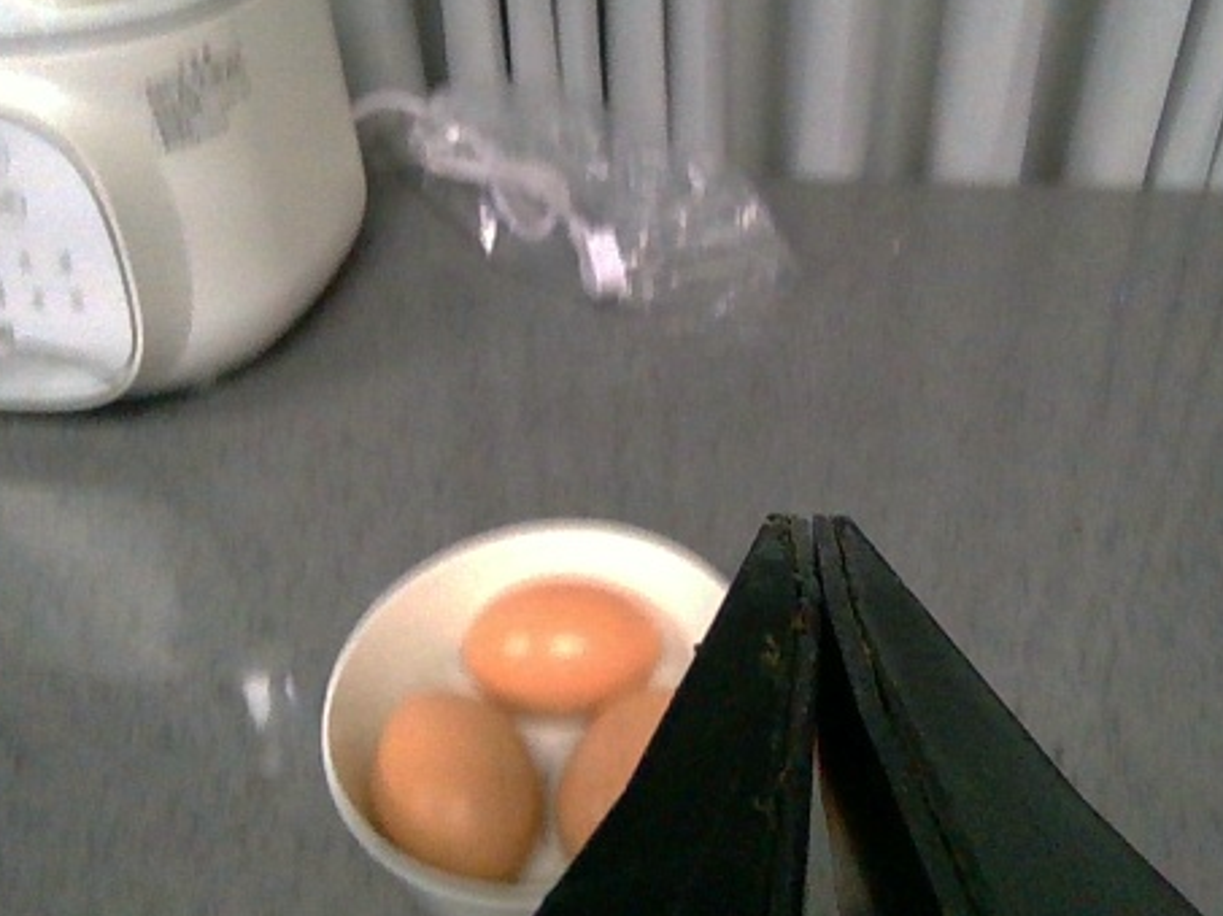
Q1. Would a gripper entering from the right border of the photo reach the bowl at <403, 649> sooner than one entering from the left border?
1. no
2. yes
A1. 1. no

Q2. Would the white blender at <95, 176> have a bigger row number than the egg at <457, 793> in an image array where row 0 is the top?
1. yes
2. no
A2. 2. no

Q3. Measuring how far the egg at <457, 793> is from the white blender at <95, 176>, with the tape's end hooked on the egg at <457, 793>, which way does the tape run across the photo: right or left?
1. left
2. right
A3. 1. left

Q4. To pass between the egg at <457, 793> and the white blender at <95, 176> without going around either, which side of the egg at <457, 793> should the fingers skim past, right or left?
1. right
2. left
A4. 2. left

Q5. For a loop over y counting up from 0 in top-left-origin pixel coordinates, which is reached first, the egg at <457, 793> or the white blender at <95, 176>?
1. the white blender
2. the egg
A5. 1. the white blender

